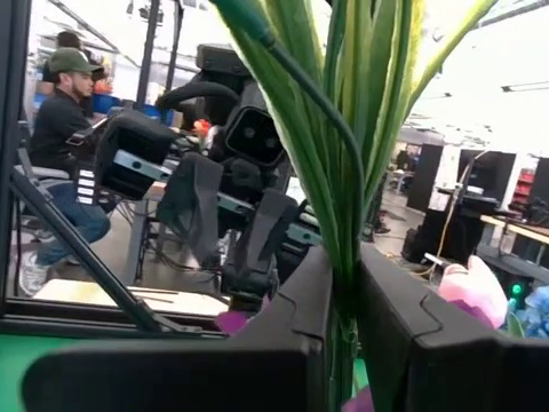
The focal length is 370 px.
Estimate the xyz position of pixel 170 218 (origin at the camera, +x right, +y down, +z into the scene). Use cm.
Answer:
(-7.1, 0.8, 26.0)

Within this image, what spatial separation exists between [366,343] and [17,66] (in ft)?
1.83

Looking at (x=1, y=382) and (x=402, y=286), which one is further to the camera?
(x=1, y=382)

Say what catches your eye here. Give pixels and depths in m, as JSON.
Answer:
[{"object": "seated person", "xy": [60, 126], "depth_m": 1.756}]

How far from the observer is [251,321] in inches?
2.54

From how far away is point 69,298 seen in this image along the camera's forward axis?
63.7cm

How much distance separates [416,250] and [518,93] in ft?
6.84

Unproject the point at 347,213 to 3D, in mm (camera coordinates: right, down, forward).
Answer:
(19, 2, 96)

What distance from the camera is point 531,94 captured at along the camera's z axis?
3.83 meters

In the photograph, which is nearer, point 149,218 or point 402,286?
point 402,286

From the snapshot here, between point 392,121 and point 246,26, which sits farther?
point 392,121

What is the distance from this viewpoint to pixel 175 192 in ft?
0.84

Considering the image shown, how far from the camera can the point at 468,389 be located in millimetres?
43

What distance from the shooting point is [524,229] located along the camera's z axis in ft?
10.09

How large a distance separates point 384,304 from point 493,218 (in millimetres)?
3959

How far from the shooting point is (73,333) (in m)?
0.55

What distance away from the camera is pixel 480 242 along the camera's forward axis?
354.5cm

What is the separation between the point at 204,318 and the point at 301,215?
407mm
